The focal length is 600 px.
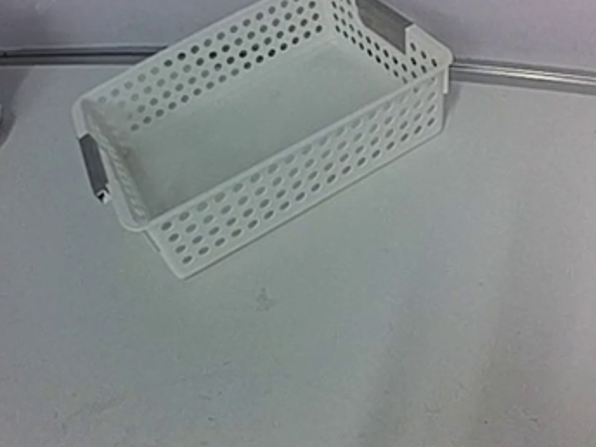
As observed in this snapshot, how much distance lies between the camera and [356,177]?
505mm

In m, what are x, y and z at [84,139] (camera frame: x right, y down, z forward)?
(-0.189, -0.074, 0.501)

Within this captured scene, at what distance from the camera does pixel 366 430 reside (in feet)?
1.236

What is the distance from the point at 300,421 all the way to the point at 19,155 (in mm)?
466

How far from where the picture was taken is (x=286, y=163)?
0.449 metres

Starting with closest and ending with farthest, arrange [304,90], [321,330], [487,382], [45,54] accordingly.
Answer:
[487,382] → [321,330] → [304,90] → [45,54]

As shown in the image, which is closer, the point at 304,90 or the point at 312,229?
the point at 312,229

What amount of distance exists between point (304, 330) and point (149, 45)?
487 mm

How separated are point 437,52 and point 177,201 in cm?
26.3

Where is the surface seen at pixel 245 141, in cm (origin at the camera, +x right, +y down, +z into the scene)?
(-5.0, -7.8, 56.4)

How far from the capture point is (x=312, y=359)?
0.417m

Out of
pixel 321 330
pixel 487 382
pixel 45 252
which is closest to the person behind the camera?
pixel 487 382

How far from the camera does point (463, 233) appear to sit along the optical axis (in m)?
0.455

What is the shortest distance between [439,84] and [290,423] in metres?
0.291

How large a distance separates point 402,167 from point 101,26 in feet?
1.595

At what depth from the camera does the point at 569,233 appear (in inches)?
16.99

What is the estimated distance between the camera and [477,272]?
1.411 ft

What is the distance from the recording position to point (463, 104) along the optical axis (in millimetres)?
540

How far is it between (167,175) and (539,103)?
361 mm

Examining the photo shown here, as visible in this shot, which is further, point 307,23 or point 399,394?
point 307,23

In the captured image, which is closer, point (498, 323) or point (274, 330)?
point (498, 323)

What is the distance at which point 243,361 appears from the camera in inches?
16.82

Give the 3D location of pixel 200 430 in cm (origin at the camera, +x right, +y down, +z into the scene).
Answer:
(-6.8, 14.6, 40.0)
